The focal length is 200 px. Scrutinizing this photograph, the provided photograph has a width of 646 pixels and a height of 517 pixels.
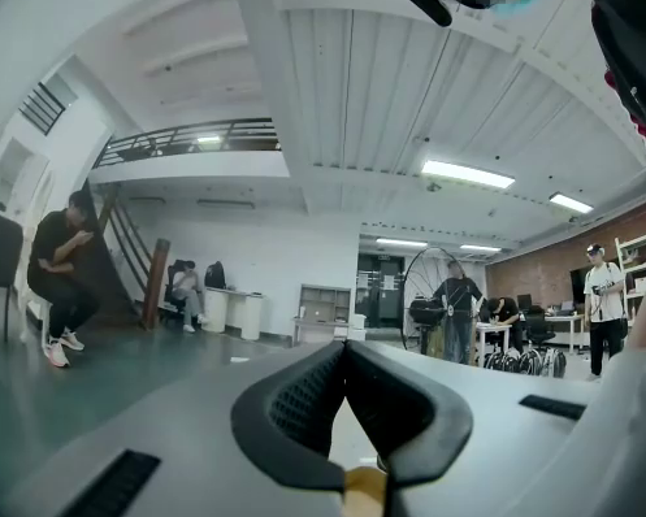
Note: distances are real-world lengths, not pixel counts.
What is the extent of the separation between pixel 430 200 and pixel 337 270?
230.5cm

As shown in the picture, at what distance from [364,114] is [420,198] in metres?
2.093

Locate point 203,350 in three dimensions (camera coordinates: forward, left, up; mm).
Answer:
(2296, 1571, -1200)

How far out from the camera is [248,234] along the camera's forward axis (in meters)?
4.088

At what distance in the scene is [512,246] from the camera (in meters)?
4.472

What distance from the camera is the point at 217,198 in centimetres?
402.9

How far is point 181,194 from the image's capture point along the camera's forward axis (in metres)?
3.984

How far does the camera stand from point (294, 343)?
3.373 metres

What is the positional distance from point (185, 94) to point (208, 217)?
3.168 m

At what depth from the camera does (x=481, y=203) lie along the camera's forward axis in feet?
9.957

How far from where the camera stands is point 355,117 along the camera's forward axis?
187.9cm

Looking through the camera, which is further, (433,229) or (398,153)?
(433,229)

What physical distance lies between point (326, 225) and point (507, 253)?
6.038 m

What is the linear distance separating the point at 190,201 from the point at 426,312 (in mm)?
5313

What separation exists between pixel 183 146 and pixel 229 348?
4099mm

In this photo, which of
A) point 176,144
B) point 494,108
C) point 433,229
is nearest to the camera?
point 494,108

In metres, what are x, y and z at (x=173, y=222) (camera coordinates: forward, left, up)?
(4.194, 3.643, 0.811)

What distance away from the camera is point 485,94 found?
1171 mm

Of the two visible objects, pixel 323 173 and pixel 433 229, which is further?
pixel 433 229

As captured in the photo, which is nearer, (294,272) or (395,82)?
(395,82)

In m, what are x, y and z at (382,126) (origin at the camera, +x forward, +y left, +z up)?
(1.935, -0.670, 1.539)

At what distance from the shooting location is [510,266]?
4.922 m

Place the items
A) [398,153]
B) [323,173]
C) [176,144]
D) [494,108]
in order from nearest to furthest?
[494,108] < [398,153] < [323,173] < [176,144]
